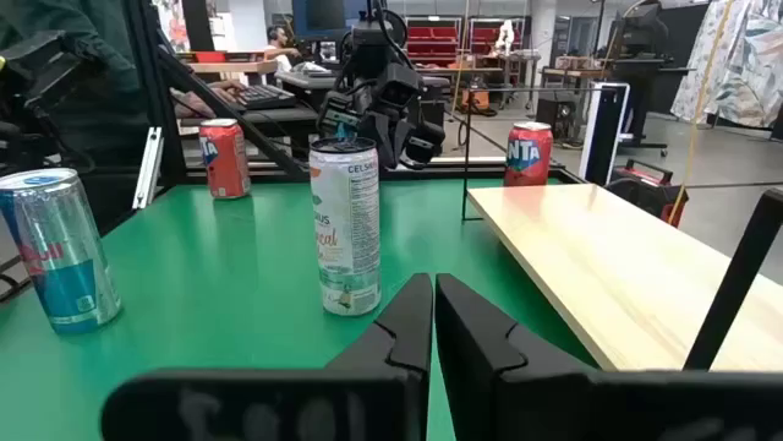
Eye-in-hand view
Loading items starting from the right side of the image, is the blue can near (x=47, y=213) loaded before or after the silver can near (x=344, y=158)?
After

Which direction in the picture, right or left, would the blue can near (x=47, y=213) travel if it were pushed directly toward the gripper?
Right

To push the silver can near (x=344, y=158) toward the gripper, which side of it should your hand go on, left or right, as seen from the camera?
Left

